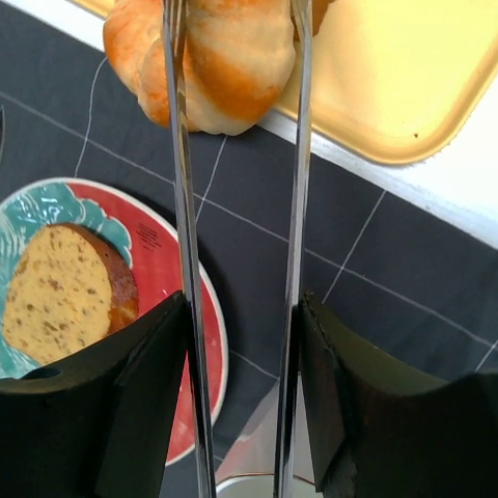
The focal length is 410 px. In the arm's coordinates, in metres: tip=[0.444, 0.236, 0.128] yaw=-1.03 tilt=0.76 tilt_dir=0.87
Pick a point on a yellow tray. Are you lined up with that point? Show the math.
Yellow tray: at (426, 104)
Where the gripper would land, going straight down: (300, 254)
Error right in the image ≈ 0.066 m
Error up in the image ≈ 0.084 m
Image right, in the arm's axes = (cos(yaw), sin(yaw)) = (cos(-1.03), sin(-1.03)) = (0.515, -0.857)
Image up, in the arm's axes = (-sin(yaw), cos(yaw)) = (0.857, 0.515)
Move = error right * image right + error up * image up = 0.066 * (0.515, -0.857) + 0.084 * (0.857, 0.515) = (0.106, -0.013) m
Target = tip + move = (0.444, 0.236) + (0.106, -0.013) = (0.550, 0.223) m
Distance to move = sqrt(0.106^2 + (-0.013)^2) = 0.107 m
Lined up (within 0.02 m)? 0.107 >= 0.02, so no
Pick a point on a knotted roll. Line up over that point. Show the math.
Knotted roll: at (206, 57)
Where the gripper would land, going straight down: (300, 254)
Error right in the image ≈ -0.030 m
Error up in the image ≈ 0.096 m
Image right, in the arm's axes = (cos(yaw), sin(yaw)) = (cos(-1.03), sin(-1.03)) = (0.515, -0.857)
Image up, in the arm's axes = (-sin(yaw), cos(yaw)) = (0.857, 0.515)
Move = error right * image right + error up * image up = -0.030 * (0.515, -0.857) + 0.096 * (0.857, 0.515) = (0.067, 0.075) m
Target = tip + move = (0.444, 0.236) + (0.067, 0.075) = (0.511, 0.311) m
Distance to move = sqrt(0.067^2 + 0.075^2) = 0.101 m
Already lined up (within 0.02 m)? 0.101 >= 0.02, so no
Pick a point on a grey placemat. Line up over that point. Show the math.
Grey placemat: at (395, 260)
Where the gripper would land, going straight down: (300, 254)
Error right in the image ≈ 0.054 m
Error up in the image ≈ -0.001 m
Image right, in the arm's axes = (cos(yaw), sin(yaw)) = (cos(-1.03), sin(-1.03)) = (0.515, -0.857)
Image up, in the arm's axes = (-sin(yaw), cos(yaw)) = (0.857, 0.515)
Move = error right * image right + error up * image up = 0.054 * (0.515, -0.857) + (-0.001) * (0.857, 0.515) = (0.027, -0.047) m
Target = tip + move = (0.444, 0.236) + (0.027, -0.047) = (0.471, 0.189) m
Distance to move = sqrt(0.027^2 + (-0.047)^2) = 0.054 m
Already lined up (within 0.02 m)? 0.054 >= 0.02, so no
